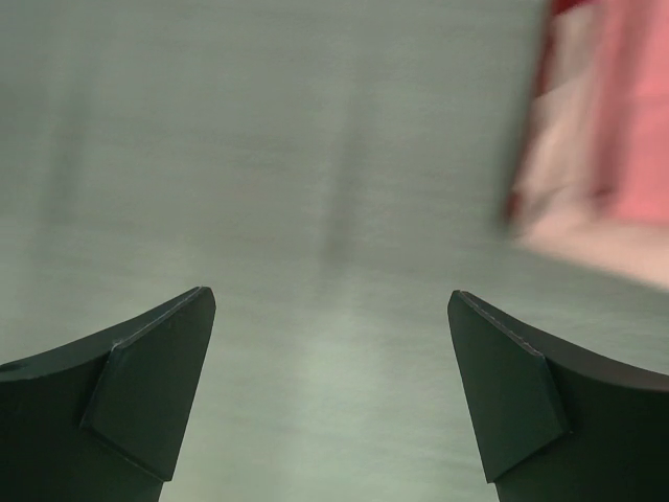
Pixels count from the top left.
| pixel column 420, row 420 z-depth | 352 millimetres |
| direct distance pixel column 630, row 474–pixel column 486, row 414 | 52 millimetres |
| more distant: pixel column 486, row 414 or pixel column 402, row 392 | pixel column 402, row 392 |
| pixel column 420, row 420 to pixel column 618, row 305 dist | 194 millimetres |
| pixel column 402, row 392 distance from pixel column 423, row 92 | 267 millimetres |
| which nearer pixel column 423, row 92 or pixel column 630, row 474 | pixel column 630, row 474 |
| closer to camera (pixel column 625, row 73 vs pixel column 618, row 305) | pixel column 625, row 73 |
